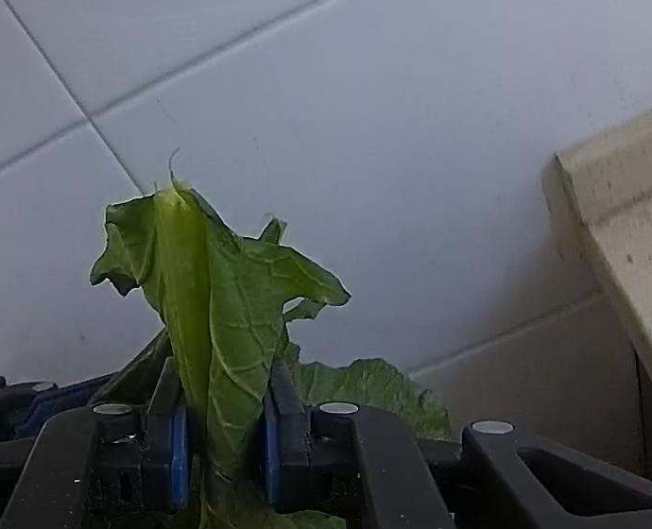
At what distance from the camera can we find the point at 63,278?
1.264 ft

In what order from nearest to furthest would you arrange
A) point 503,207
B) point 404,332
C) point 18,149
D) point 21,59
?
point 21,59 < point 18,149 < point 503,207 < point 404,332

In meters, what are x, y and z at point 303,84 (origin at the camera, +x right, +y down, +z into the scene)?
(-0.010, -0.085, 0.326)

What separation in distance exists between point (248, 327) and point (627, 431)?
20.05 inches

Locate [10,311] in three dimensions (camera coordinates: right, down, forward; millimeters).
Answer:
(-190, 30, 398)

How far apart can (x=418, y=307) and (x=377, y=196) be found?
8.6 centimetres

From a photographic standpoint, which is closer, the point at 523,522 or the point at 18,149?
the point at 523,522

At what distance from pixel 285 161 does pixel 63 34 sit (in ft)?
0.41

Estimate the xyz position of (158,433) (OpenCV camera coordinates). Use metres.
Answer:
(-0.023, 0.024, 0.097)

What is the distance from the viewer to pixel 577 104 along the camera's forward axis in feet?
1.14

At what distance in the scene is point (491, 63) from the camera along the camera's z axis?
0.33 metres

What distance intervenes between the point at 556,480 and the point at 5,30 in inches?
11.95

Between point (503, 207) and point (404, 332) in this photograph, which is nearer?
point (503, 207)

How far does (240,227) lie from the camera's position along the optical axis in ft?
1.23

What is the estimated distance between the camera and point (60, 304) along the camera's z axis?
15.64 inches

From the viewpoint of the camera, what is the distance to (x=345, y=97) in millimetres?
334

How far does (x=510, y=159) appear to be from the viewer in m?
0.36

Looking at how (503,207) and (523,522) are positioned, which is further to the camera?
(503,207)

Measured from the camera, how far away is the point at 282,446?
97 millimetres

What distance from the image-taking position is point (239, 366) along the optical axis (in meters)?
0.11

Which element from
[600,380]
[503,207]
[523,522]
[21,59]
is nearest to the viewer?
[523,522]

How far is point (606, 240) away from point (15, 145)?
1.028 feet

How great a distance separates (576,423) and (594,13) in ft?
1.05
